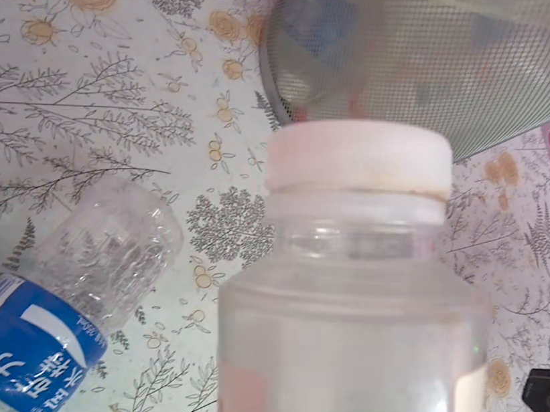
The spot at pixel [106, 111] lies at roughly 350 mm from the camera.
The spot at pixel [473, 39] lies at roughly 264 mm from the camera.
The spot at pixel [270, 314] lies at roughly 74 mm from the camera.
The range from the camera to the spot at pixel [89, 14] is 366 mm.
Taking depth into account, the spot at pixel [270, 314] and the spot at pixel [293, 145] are 29 mm apart.
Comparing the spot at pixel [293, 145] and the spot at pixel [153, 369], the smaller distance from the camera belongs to the spot at pixel [293, 145].
